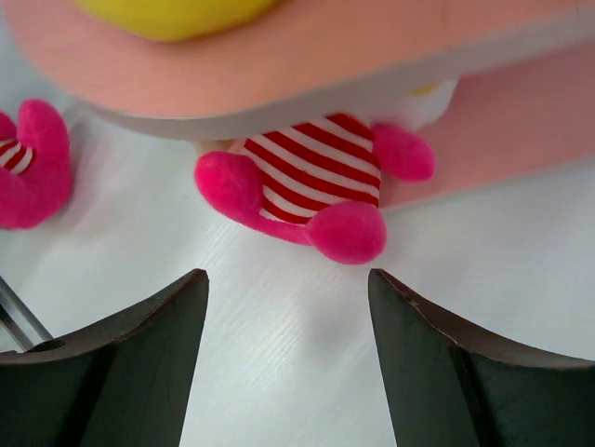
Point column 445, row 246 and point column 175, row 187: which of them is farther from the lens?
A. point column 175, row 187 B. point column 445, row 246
A. point column 175, row 187
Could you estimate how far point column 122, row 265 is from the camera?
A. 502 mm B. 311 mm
B. 311 mm
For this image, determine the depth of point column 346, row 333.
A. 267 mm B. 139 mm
A. 267 mm
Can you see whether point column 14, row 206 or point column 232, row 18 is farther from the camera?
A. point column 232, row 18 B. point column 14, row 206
B. point column 14, row 206
